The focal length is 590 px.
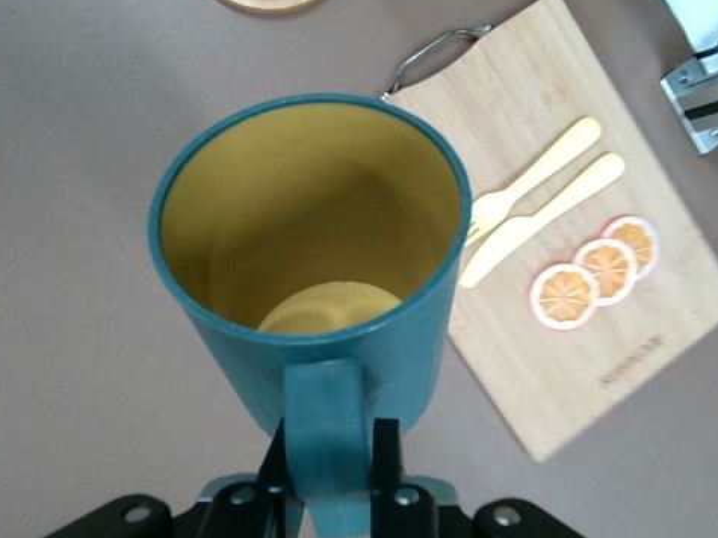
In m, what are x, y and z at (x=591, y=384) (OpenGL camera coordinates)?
(0.205, -0.102, -0.512)

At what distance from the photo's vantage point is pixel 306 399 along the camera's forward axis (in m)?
0.132

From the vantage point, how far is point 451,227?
6.41 inches

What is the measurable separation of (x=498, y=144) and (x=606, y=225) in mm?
121

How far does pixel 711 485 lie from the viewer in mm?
549

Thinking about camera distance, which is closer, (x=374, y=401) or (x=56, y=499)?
(x=374, y=401)

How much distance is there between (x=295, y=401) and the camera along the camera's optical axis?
13.2cm

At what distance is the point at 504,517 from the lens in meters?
0.110

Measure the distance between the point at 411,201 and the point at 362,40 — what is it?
34.1 centimetres

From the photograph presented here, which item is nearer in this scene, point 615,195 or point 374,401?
point 374,401

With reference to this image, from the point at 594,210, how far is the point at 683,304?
0.124 meters

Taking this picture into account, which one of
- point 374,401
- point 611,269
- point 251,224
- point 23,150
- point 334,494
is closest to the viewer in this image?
point 334,494

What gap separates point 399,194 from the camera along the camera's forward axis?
0.186m

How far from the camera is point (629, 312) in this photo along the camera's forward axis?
0.511 meters

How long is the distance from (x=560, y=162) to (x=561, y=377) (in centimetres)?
18.5

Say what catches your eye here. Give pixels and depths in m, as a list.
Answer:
- cup (316, 286): 0.239 m

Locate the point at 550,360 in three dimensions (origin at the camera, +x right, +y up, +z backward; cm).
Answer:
(16.6, -7.9, -50.5)

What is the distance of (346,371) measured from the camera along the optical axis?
0.444 ft
